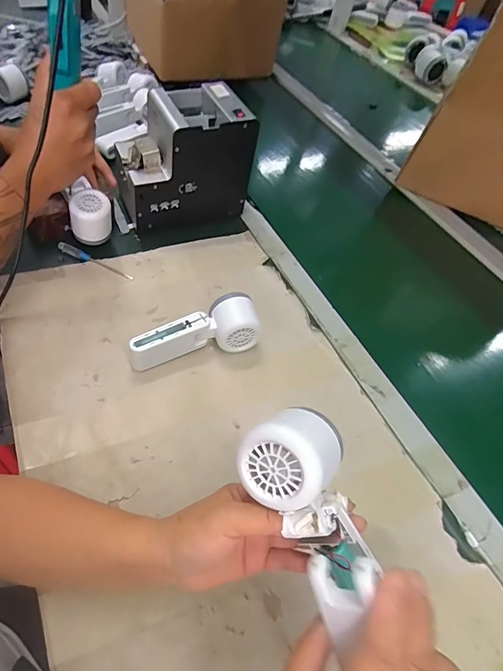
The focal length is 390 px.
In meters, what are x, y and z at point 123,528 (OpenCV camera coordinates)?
(-0.097, 0.146, 0.256)

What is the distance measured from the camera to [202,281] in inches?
23.11

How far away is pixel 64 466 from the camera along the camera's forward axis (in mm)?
354

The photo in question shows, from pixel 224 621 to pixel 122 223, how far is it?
576 millimetres

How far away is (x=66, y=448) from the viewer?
368 millimetres

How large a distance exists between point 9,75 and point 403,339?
103.9 cm

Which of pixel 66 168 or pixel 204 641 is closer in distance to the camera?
pixel 204 641

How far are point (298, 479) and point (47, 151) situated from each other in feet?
1.509

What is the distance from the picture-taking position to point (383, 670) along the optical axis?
179 mm

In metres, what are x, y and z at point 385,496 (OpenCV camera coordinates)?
(0.131, 0.172, 0.412)

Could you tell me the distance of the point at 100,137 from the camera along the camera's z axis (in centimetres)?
74.1

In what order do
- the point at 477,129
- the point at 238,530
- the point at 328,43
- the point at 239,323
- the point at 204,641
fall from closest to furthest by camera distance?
1. the point at 238,530
2. the point at 204,641
3. the point at 239,323
4. the point at 477,129
5. the point at 328,43

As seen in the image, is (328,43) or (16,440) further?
(328,43)

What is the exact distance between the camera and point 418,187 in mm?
859

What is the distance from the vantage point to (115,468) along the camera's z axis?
36.2cm

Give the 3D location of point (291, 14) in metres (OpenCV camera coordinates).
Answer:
(0.081, -0.948, 1.442)

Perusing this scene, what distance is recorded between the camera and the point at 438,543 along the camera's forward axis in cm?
39.2

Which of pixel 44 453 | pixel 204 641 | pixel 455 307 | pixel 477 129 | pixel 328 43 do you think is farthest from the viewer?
pixel 328 43

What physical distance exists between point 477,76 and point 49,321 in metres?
0.706

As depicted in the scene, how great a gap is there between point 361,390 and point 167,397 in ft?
0.778

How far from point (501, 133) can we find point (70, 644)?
894 millimetres

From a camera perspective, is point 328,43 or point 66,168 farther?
point 328,43

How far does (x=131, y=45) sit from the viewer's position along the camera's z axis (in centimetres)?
105.7
